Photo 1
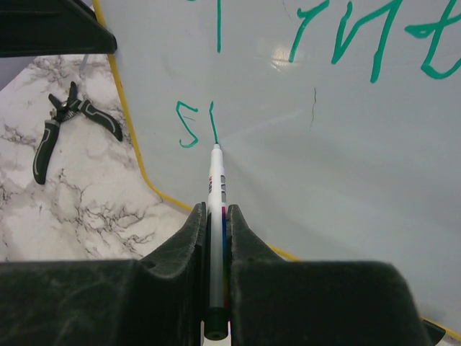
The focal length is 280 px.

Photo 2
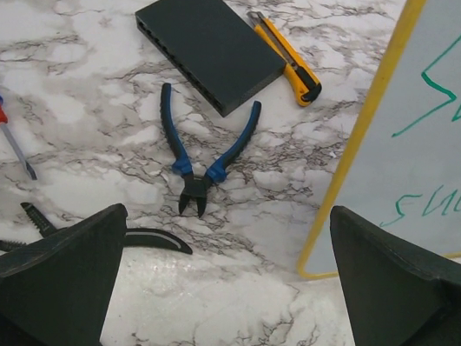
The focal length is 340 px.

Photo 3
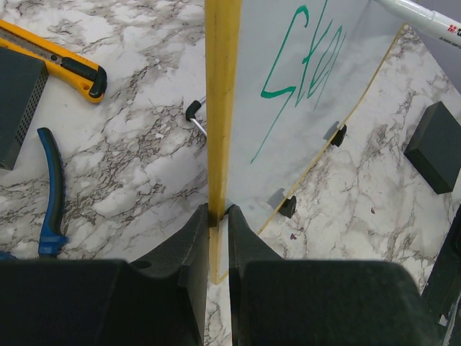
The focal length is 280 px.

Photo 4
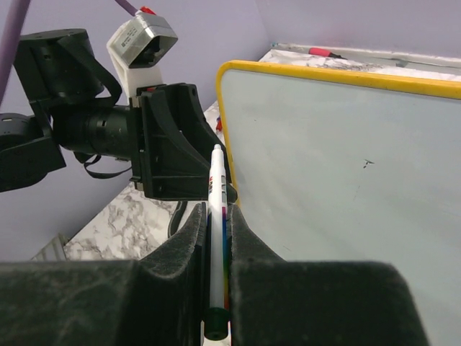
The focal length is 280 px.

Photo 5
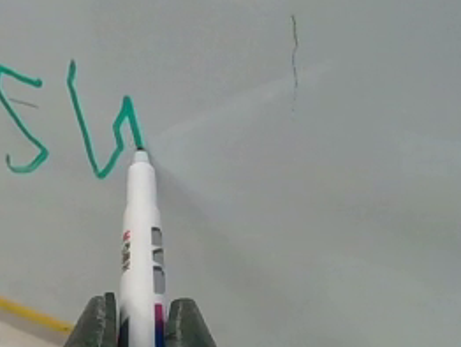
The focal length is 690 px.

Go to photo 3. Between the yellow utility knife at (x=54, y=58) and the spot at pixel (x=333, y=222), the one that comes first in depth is the yellow utility knife at (x=54, y=58).
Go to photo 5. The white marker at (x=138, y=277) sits 15.2 cm from the camera.
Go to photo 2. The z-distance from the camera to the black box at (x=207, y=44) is 39.3 cm.
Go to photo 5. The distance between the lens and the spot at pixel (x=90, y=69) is 19.2 cm.
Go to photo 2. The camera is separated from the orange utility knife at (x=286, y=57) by 41.6 cm.
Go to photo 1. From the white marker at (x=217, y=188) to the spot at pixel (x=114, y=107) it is 30.4 cm.
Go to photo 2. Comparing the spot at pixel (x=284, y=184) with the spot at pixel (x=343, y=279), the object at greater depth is the spot at pixel (x=284, y=184).
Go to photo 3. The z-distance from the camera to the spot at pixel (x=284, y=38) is 8.2 cm.
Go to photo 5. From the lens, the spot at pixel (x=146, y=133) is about 19.6 cm away.
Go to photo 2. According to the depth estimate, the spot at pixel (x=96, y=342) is 12.0 cm from the camera.
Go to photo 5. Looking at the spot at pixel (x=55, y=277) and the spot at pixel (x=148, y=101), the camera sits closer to the spot at pixel (x=148, y=101).
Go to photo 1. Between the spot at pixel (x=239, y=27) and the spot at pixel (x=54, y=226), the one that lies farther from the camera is the spot at pixel (x=54, y=226).
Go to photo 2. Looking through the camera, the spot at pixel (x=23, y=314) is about 8.0 cm away.
